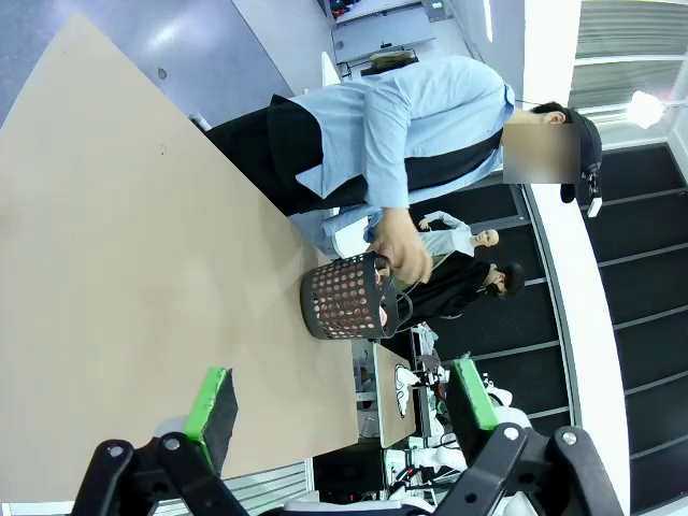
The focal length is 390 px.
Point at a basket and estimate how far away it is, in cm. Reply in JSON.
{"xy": [345, 292], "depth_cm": 94.4}
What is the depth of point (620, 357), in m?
3.760
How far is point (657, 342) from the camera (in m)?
3.598
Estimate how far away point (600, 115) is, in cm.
428.9
